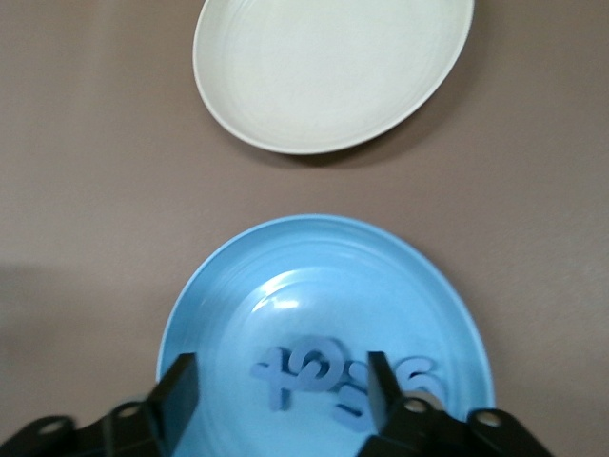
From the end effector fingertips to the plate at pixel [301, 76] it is 21.4 centimeters.
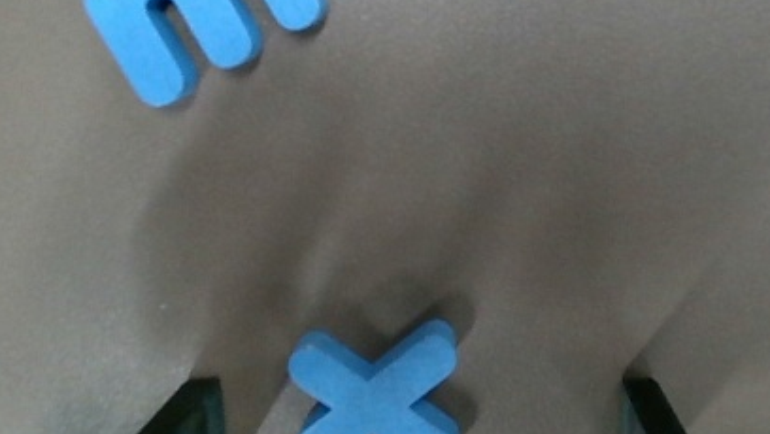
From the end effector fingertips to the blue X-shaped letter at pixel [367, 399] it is 3.0 centimeters.
